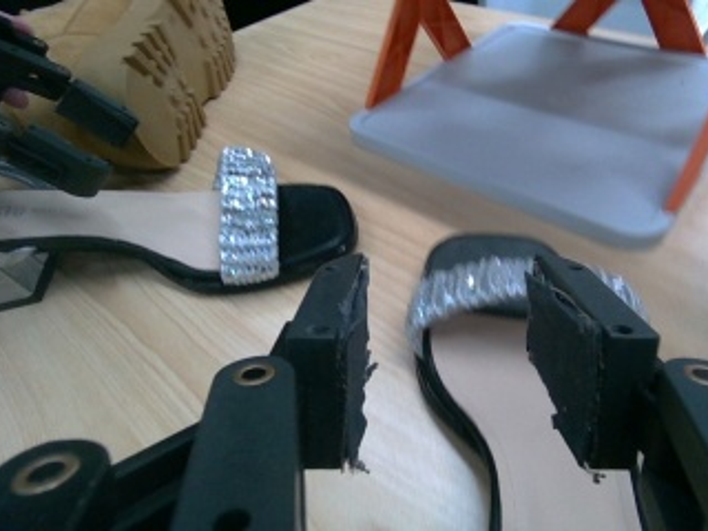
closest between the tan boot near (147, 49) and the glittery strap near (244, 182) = glittery strap
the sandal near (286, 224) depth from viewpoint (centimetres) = 28
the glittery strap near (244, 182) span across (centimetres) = 3
